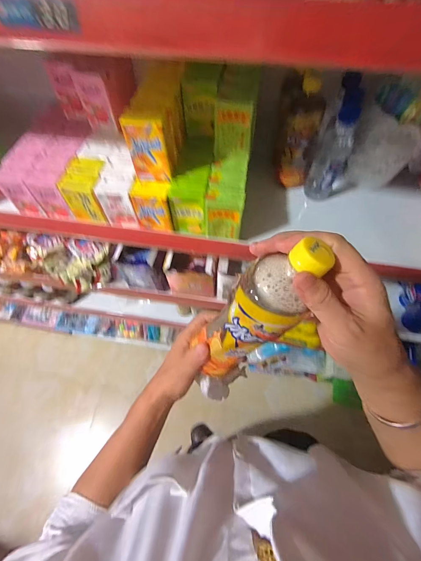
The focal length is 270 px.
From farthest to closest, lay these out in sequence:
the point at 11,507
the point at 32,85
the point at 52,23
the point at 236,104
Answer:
the point at 11,507 > the point at 32,85 > the point at 236,104 > the point at 52,23

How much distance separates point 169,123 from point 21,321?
1.328m

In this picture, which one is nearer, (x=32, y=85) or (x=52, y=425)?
(x=32, y=85)

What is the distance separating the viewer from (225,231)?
504 millimetres

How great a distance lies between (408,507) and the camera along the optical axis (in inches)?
9.47

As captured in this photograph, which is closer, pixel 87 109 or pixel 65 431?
pixel 87 109

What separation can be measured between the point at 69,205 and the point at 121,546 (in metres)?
0.493

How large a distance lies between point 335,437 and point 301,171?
3.533 ft

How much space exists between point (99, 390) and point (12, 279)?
0.664 meters

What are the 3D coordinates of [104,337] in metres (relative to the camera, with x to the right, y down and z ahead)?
(-0.501, 0.263, 1.300)

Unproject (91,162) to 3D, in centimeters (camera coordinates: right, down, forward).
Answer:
(-22.5, -22.4, 50.3)

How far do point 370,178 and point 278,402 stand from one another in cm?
104.0

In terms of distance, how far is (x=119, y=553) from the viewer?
0.774 ft

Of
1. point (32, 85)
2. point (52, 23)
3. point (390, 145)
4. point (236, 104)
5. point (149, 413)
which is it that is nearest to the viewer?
point (52, 23)

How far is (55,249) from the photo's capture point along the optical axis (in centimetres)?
75.8

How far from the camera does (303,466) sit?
29.7 centimetres

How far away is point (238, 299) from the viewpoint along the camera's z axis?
0.242 meters

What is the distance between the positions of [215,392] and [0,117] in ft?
3.087

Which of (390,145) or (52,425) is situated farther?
(52,425)

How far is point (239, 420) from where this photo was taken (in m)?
1.302

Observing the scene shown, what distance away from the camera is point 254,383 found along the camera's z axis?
131.6 cm

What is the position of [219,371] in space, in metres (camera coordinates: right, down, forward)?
(0.010, 0.104, 0.324)

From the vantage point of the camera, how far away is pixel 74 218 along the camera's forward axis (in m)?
0.540
